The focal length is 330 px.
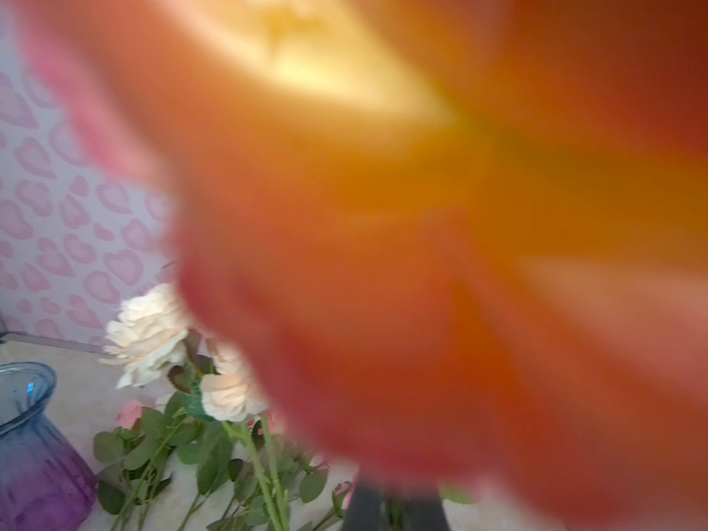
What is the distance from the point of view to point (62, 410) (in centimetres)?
64.0

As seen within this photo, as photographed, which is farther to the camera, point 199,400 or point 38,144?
point 38,144

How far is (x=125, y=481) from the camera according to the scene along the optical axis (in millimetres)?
532

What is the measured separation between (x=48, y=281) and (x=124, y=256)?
0.180 metres

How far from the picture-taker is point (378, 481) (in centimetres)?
7.4

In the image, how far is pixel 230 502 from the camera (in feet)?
1.736

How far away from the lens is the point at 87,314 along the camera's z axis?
2.497 feet

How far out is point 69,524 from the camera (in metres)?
0.471

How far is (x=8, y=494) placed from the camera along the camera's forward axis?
41.9cm

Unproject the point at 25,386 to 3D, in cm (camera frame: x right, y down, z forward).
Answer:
(-38.4, 13.4, 43.6)

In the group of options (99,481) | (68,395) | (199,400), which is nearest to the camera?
(199,400)

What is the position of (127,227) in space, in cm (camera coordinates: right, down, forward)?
(-41.8, -6.8, 66.3)

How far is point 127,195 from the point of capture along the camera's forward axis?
2.089 ft

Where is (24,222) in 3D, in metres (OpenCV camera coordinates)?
(-0.607, -0.076, 0.683)

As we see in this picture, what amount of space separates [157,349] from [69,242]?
65.4 centimetres

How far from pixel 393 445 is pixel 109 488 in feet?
1.977

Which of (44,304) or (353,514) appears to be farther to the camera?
(44,304)

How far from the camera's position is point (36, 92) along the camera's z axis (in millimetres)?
578

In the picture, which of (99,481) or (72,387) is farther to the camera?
(72,387)

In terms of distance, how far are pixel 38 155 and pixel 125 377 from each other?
62.6 centimetres

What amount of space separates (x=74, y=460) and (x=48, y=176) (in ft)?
1.480

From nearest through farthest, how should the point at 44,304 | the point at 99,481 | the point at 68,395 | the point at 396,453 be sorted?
1. the point at 396,453
2. the point at 99,481
3. the point at 68,395
4. the point at 44,304

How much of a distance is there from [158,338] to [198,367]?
3.2 centimetres
